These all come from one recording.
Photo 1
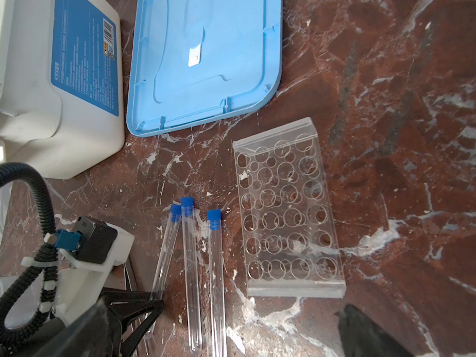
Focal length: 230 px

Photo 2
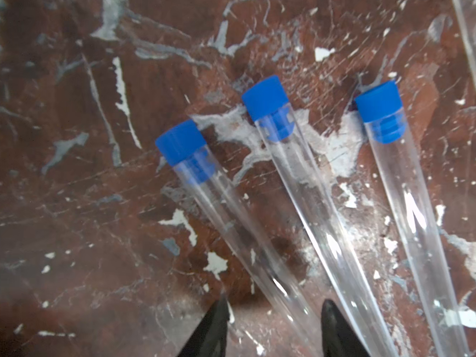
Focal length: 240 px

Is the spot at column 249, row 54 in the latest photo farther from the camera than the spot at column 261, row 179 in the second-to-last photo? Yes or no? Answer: No.
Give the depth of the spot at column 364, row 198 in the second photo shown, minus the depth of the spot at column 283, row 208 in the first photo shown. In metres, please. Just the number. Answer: -0.129
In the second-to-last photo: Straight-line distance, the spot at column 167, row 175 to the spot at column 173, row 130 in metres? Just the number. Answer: 0.060
